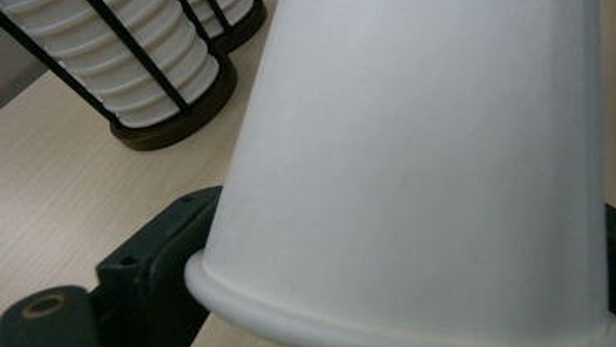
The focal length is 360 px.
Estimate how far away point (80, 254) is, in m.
0.218
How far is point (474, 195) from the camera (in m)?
0.056
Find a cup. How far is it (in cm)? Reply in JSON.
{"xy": [415, 158], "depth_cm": 5.7}
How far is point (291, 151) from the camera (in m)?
0.063
